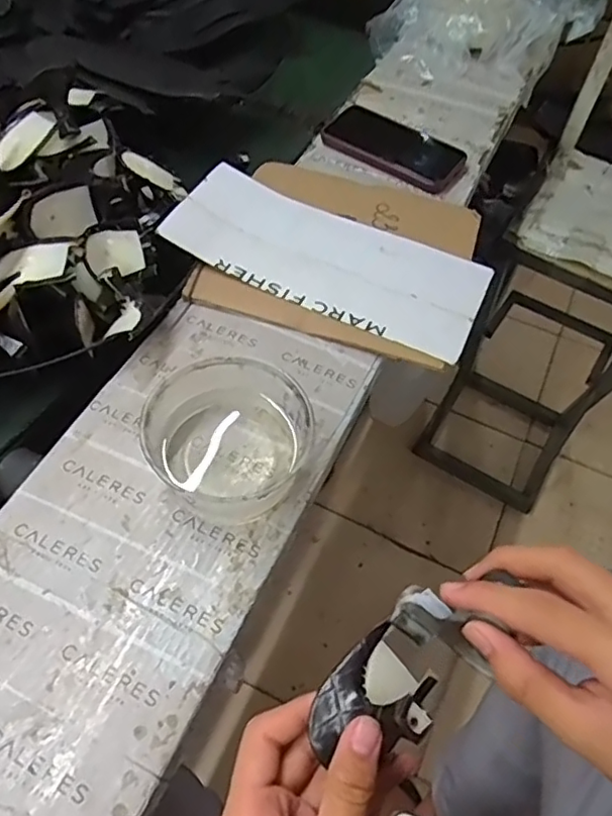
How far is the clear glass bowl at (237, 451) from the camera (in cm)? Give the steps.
Edge pixels: (140, 439), (313, 439)
True span ≈ 12.8 cm
Span in the image = 313 - 140 = 173 px
Focal length ≈ 600 px
Depth = focal length × true span / span in the image = 600 × 12.8 / 173 = 44.4 cm
